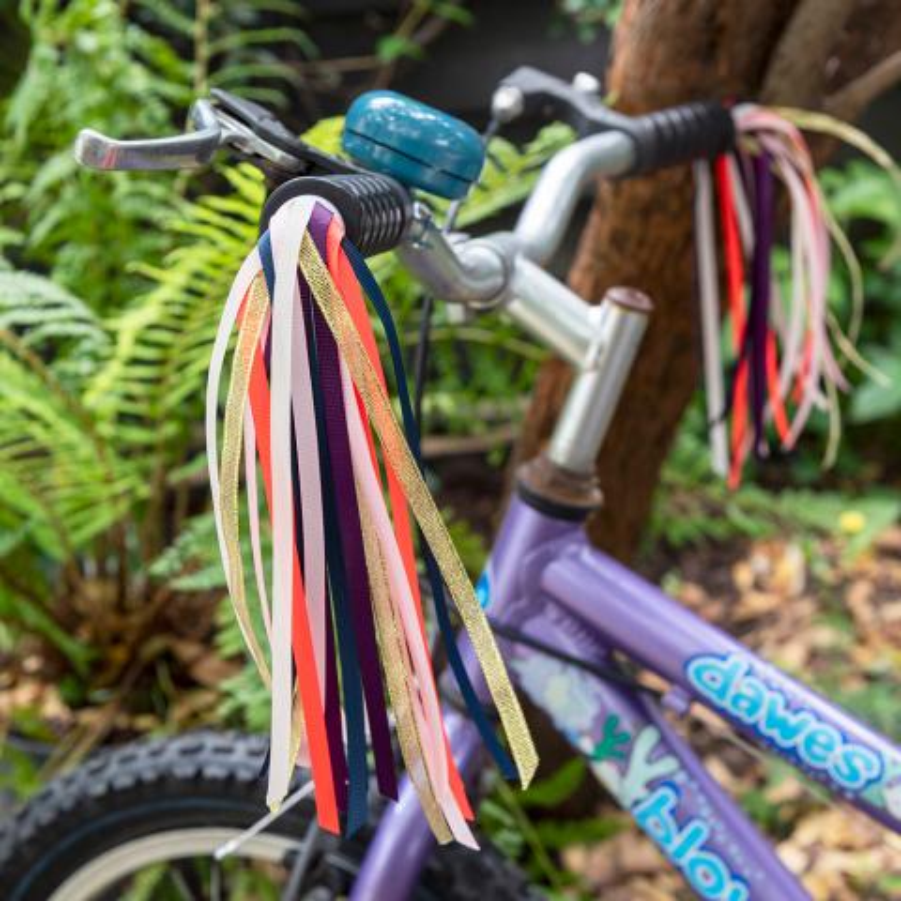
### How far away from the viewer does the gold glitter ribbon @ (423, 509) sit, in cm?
61.2 cm.

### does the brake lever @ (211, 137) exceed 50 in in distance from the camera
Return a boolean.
False

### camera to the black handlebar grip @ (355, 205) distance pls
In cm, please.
61.0 cm.

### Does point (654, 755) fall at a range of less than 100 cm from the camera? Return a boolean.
True

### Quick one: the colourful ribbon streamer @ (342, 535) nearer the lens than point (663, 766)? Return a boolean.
True

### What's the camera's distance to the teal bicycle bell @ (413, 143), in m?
0.665 m.

